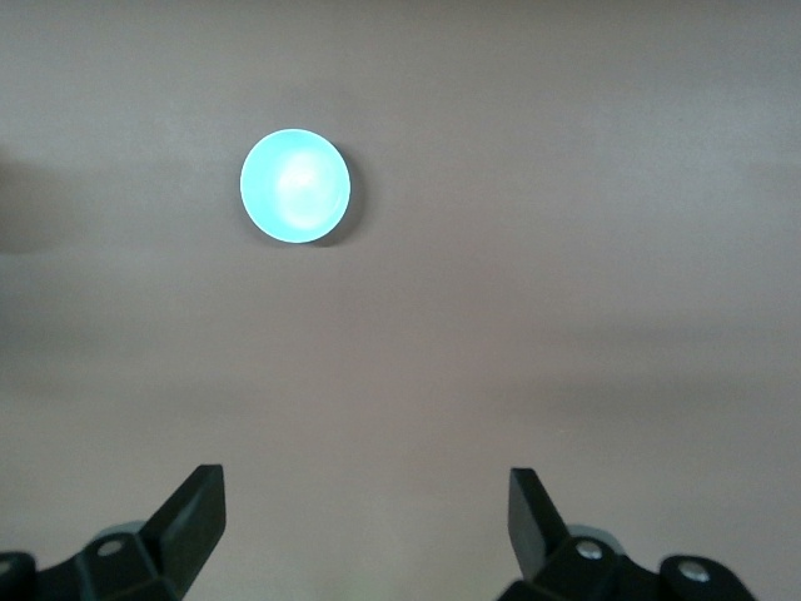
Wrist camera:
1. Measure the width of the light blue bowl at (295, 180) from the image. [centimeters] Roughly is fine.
about 12 cm
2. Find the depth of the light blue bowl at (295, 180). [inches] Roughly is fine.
about 22 in
